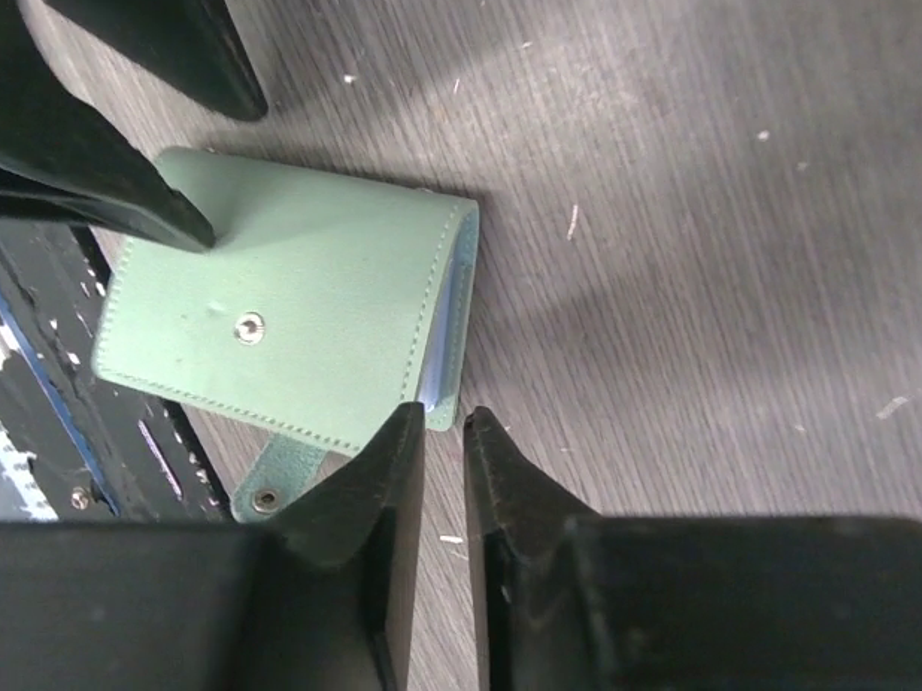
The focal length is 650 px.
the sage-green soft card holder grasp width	7.4 cm
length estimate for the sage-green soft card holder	10.6 cm
